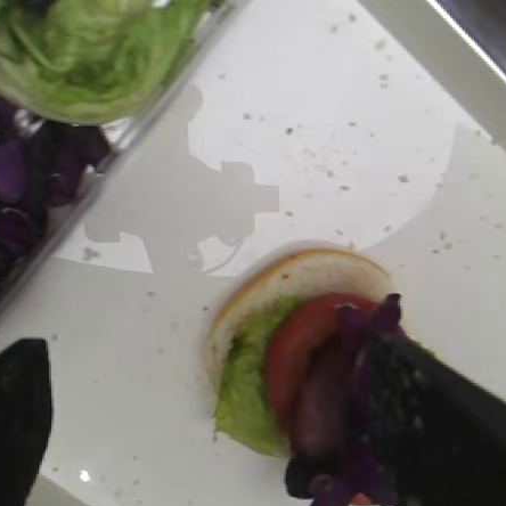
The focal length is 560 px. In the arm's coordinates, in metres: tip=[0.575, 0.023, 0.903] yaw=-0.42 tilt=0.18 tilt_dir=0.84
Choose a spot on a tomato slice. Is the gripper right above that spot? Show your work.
Tomato slice: pixel (311, 324)
Going straight down, the gripper lands at: (192, 261)
Error right in the picture ≈ 0.043 m
Error up in the picture ≈ -0.019 m
Picture right, in the arm's axes = (cos(yaw), sin(yaw)) = (cos(-0.42), sin(-0.42)) = (0.913, -0.408)
Picture up, in the arm's axes = (-sin(yaw), cos(yaw)) = (0.408, 0.913)
Move = error right × picture right + error up × picture up = 0.043 × (0.913, -0.408) + (-0.019) × (0.408, 0.913) = (0.032, -0.035) m
New position = tip + move = (0.575, 0.023) + (0.032, -0.035) = (0.607, -0.012) m
Distance to move = √(0.032² + (-0.035)²) = 0.047 m
Lined up (within 0.02 m)? 0.047 ≥ 0.02, so no
